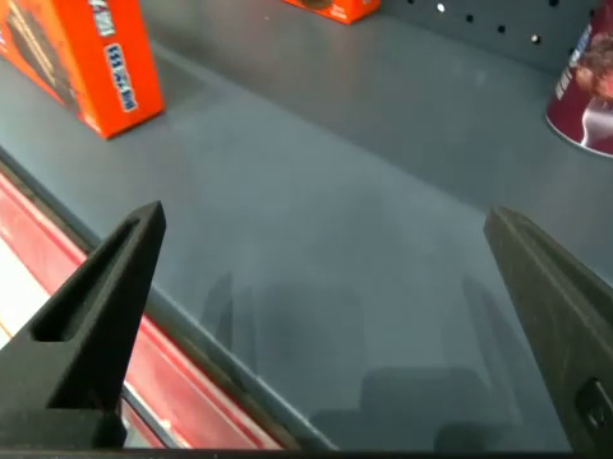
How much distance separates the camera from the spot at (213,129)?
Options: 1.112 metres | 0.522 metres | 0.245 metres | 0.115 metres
0.245 metres
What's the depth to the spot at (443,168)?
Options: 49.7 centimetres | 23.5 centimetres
23.5 centimetres
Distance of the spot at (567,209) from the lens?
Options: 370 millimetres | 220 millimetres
220 millimetres
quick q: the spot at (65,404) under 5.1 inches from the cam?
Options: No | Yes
Yes
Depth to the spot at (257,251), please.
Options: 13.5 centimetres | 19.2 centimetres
19.2 centimetres
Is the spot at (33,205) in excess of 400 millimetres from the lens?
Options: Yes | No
No
